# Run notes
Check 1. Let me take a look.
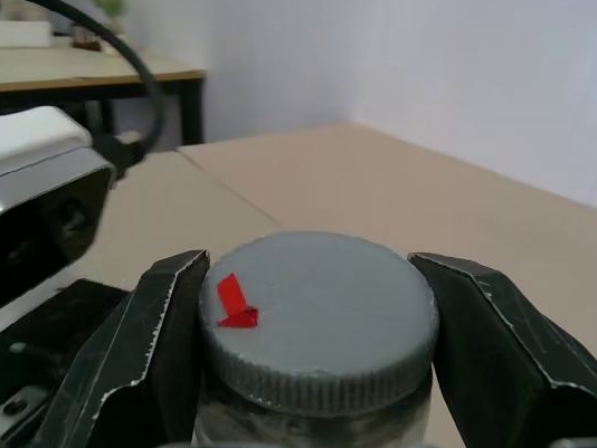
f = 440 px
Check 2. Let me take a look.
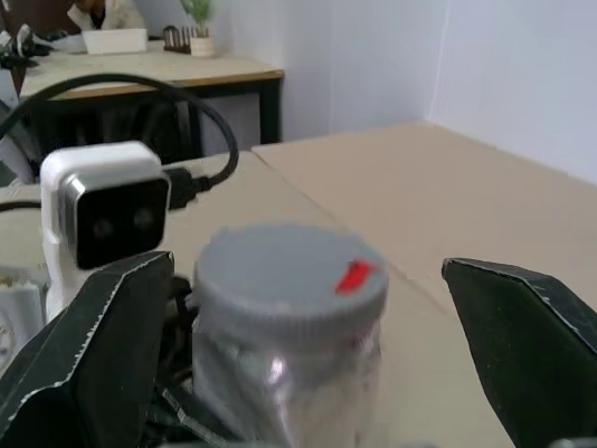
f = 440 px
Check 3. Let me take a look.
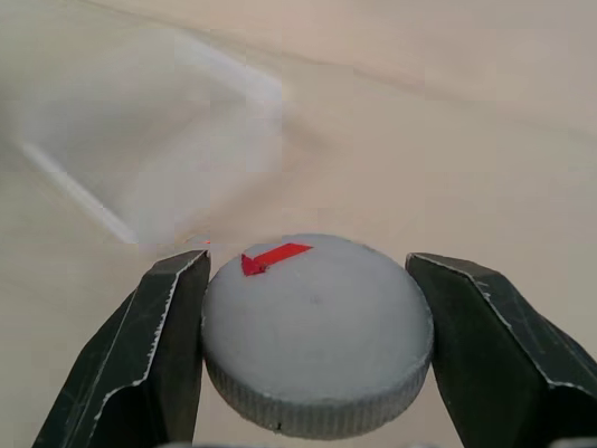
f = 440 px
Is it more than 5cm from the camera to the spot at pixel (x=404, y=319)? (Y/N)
Y
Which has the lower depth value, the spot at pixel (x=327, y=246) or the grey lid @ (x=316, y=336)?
The grey lid @ (x=316, y=336)
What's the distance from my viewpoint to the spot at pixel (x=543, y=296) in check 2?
About 7.4cm
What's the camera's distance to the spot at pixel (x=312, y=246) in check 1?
About 9.9cm
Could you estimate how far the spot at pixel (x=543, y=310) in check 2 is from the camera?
About 7.3cm
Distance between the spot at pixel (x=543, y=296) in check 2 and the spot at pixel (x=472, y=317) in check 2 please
About 2.1cm
